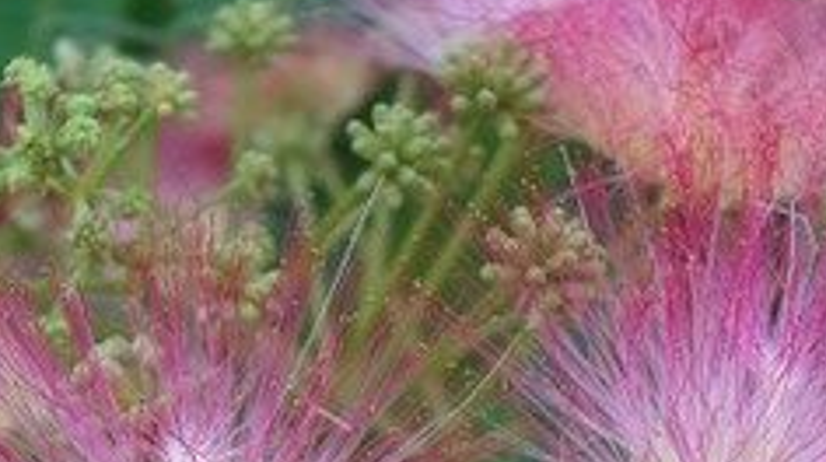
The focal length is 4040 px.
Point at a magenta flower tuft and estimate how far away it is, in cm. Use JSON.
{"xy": [645, 26], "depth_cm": 35.5}
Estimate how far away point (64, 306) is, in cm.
32.9
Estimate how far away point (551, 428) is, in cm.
32.6
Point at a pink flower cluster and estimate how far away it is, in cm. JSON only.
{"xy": [544, 453], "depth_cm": 32.4}
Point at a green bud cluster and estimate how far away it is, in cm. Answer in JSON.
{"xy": [64, 120], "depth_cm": 34.6}
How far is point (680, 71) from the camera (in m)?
0.347
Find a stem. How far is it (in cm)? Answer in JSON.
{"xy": [474, 208], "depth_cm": 33.9}
